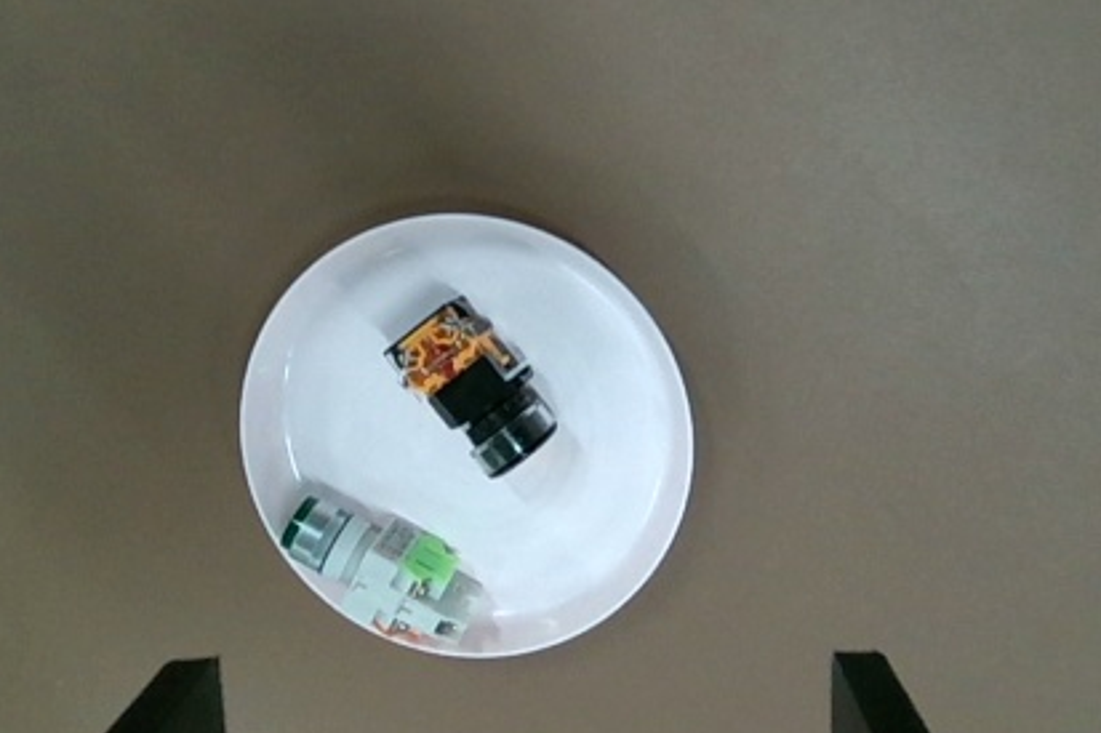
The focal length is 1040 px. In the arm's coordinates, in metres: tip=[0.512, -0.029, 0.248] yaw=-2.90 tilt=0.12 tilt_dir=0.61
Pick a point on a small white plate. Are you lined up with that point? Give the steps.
Small white plate: at (601, 371)
Going straight down, the gripper lands at: (634, 347)
Gap right in the picture: about -0.014 m
Gap up in the picture: about -0.011 m
Picture right, in the arm's axes = (cos(yaw), sin(yaw)) = (cos(-2.90), sin(-2.90)) = (-0.971, -0.239)
Picture up, in the arm's axes = (-sin(yaw), cos(yaw)) = (0.239, -0.971)
Move = gap right * picture right + gap up * picture up = -0.014 * (-0.971, -0.239) + (-0.011) * (0.239, -0.971) = (0.011, 0.014) m
Goal = tip + move = (0.512, -0.029) + (0.011, 0.014) = (0.523, -0.015) m
Length of the move = sqrt(0.011^2 + 0.014^2) = 0.018 m
Lined up (within 0.02 m)? 0.018 < 0.02, so yes
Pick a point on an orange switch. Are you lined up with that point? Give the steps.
Orange switch: at (465, 382)
Going straight down, the gripper lands at: (634, 347)
Gap right in the picture: about -0.063 m
Gap up in the picture: about -0.010 m
Picture right, in the arm's axes = (cos(yaw), sin(yaw)) = (cos(-2.90), sin(-2.90)) = (-0.971, -0.239)
Picture up, in the arm's axes = (-sin(yaw), cos(yaw)) = (0.239, -0.971)
Move = gap right * picture right + gap up * picture up = -0.063 * (-0.971, -0.239) + (-0.010) * (0.239, -0.971) = (0.059, 0.025) m
Goal = tip + move = (0.512, -0.029) + (0.059, 0.025) = (0.571, -0.004) m
Length of the move = sqrt(0.059^2 + 0.025^2) = 0.064 m
Lined up (within 0.02 m)? 0.064 >= 0.02, so no
